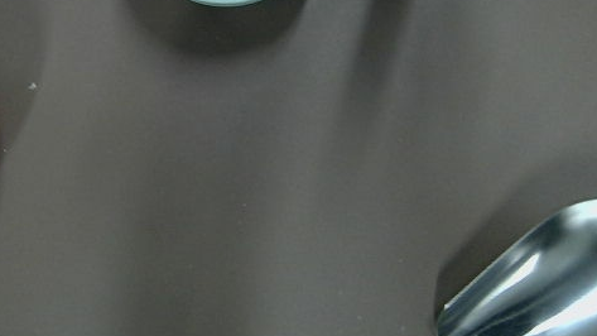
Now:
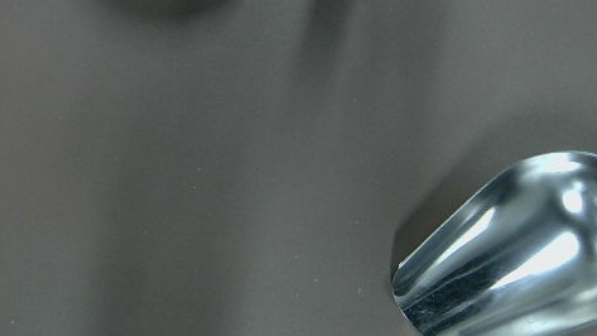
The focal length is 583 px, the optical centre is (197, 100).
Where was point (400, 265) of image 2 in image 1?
[446, 306]
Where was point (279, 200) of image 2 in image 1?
[324, 237]
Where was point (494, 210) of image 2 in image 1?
[539, 253]
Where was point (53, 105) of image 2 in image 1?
[103, 138]
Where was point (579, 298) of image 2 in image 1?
out of view
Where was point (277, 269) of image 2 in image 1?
[321, 306]
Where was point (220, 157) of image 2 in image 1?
[266, 193]
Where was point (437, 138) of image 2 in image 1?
[481, 180]
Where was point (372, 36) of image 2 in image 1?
[418, 77]
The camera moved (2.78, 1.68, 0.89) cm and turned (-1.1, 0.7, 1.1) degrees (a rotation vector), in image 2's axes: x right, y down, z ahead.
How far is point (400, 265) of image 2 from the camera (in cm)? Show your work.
In image 1: (446, 306)
Lens distortion: small
With the camera's turn undone = (446, 306) rotated by (1.1, -0.7, -1.1) degrees = (440, 288)
Disparity in x = 440 − 400 = 40 px
Pixels from centre = 440 − 197 = 243 px
Depth = (focal length × move right − pixels from centre × move ahead) / disparity = (583 × 2.78 − 243 × 0.89) / 40 = (1620.74 − 216.27) / 40 = 1404.47 / 40 = 35.1 cm
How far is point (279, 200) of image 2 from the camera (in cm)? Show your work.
In image 1: (324, 237)
Lens distortion: small
With the camera's turn undone = (324, 237) rotated by (1.1, -0.7, -1.1) degrees = (319, 223)
Disparity in x = 319 − 279 = 40 px
Pixels from centre = 319 − 197 = 122 px
Depth = (focal length × move right − pixels from centre × move ahead) / disparity = (583 × 2.78 − 122 × 0.89) / 40 = (1620.74 − 108.58) / 40 = 1512.16 / 40 = 37.8 cm
